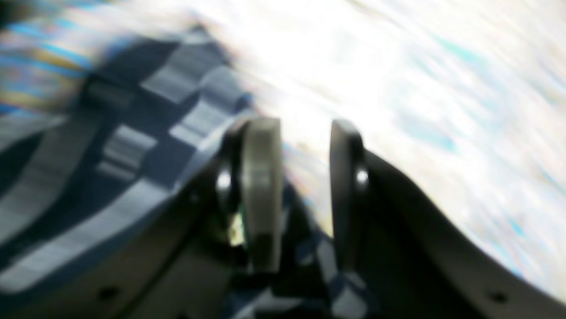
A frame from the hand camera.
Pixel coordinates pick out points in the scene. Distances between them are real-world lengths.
what is distance between the spot at pixel (397, 306) and the spot at pixel (539, 161) 254 mm
what is distance between the spot at pixel (396, 299) and the spot at pixel (461, 121) 216 mm
what is distance between the spot at pixel (162, 278) and the spot at pixel (298, 166) 178 mm
What depth would a depth sensor at the camera report for the spot at pixel (298, 166)? 237 mm
What's the depth of the spot at pixel (162, 278) in this frame? 62 mm
